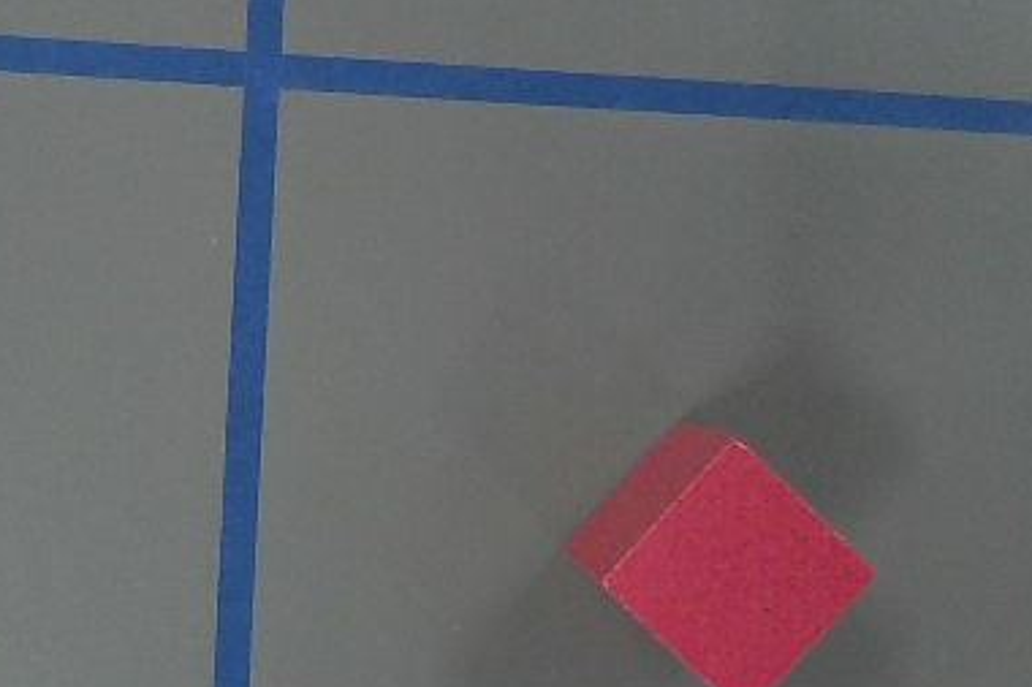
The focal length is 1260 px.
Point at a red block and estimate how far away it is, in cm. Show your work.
Location: (704, 544)
Endpoints: (630, 476), (813, 643)
Span in pixels = sqrt((813 - 630)**2 + (643 - 476)**2) = 248 px
True span ~ 6.3 cm
Depth = focal length * true span / span in pixels = 1260 * 6.3 / 248 = 32.0 cm
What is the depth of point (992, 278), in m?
0.37
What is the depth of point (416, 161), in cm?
35.5
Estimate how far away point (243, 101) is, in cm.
35.1
